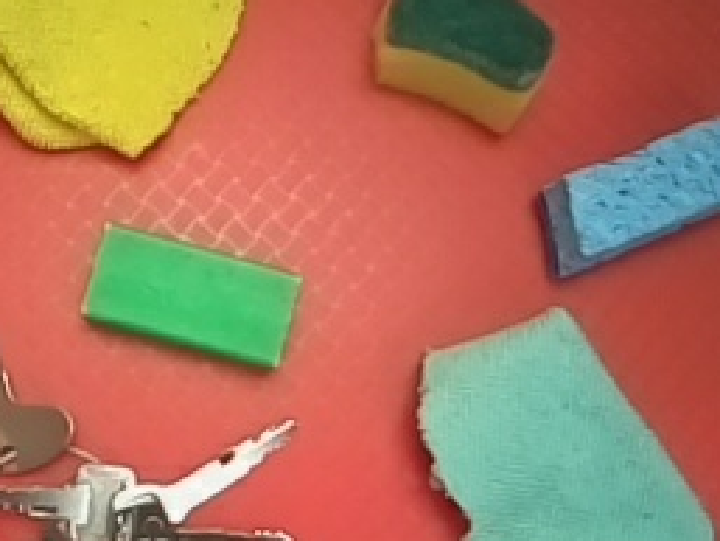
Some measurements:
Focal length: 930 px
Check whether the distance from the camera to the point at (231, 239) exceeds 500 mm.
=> No
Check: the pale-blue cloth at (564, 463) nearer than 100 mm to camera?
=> No
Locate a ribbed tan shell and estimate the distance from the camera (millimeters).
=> I can't find the ribbed tan shell in this picture.
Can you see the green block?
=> Yes
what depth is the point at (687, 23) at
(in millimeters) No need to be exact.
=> About 337 mm.
